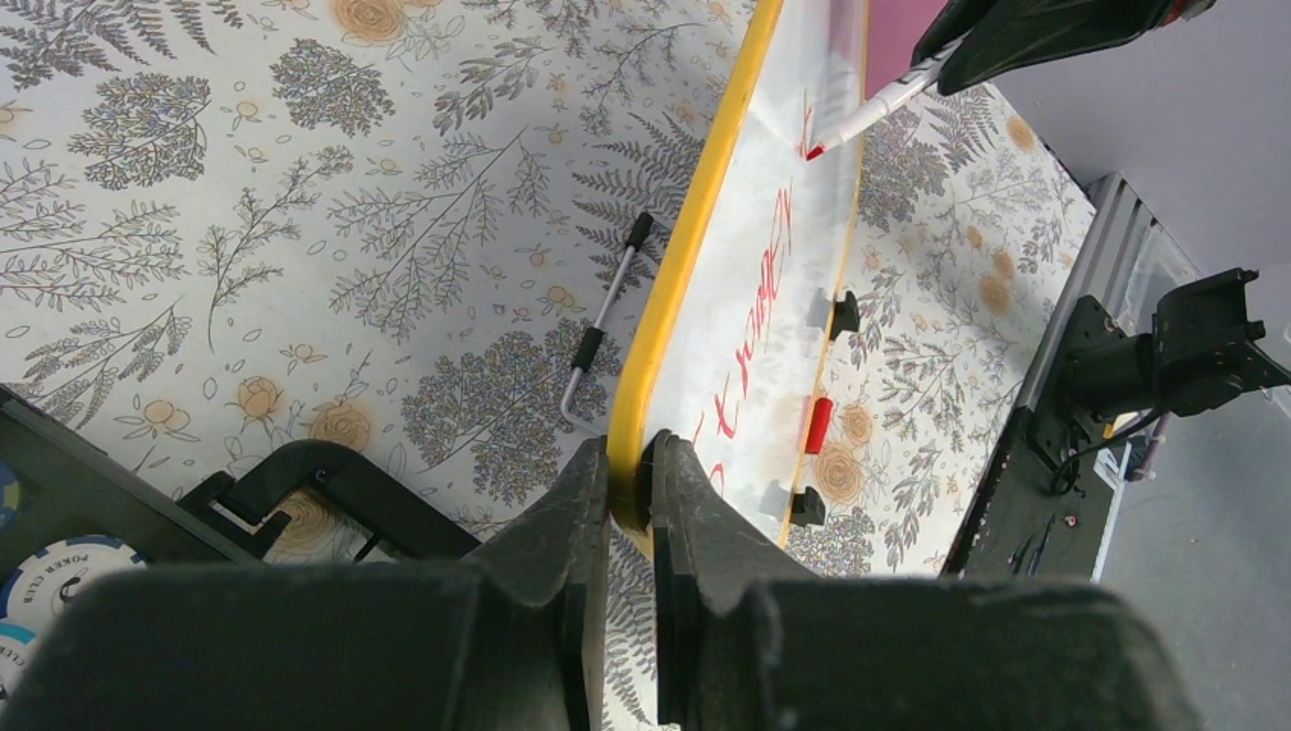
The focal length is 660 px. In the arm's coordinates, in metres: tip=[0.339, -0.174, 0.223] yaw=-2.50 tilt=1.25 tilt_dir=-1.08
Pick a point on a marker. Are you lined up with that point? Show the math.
Marker: pixel (917, 79)
Spot straight below the gripper: (468, 537)
Error right in the picture ≈ 0.119 m
Error up in the picture ≈ 0.162 m
Picture right, in the arm's axes = (cos(yaw), sin(yaw)) = (cos(-2.50), sin(-2.50)) = (-0.801, -0.598)
Picture up, in the arm's axes = (-sin(yaw), cos(yaw)) = (0.598, -0.801)
Move = error right × picture right + error up × picture up = 0.119 × (-0.801, -0.598) + 0.162 × (0.598, -0.801) = (0.002, -0.201) m
New position = tip + move = (0.339, -0.174) + (0.002, -0.201) = (0.341, -0.375) m
Length of the move = √(0.002² + (-0.201)²) = 0.201 m
Lined up (within 0.02 m)? 0.201 ≥ 0.02, so no
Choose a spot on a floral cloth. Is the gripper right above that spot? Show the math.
Floral cloth: pixel (329, 186)
Spot straight below the gripper: (468, 537)
Error right in the picture ≈ -0.092 m
Error up in the picture ≈ 0.177 m
Picture right, in the arm's axes = (cos(yaw), sin(yaw)) = (cos(-2.50), sin(-2.50)) = (-0.801, -0.598)
Picture up, in the arm's axes = (-sin(yaw), cos(yaw)) = (0.598, -0.801)
Move = error right × picture right + error up × picture up = -0.092 × (-0.801, -0.598) + 0.177 × (0.598, -0.801) = (0.180, -0.087) m
New position = tip + move = (0.339, -0.174) + (0.180, -0.087) = (0.519, -0.261) m
Length of the move = √(0.180² + (-0.087)²) = 0.200 m
Lined up (within 0.02 m)? 0.200 ≥ 0.02, so no
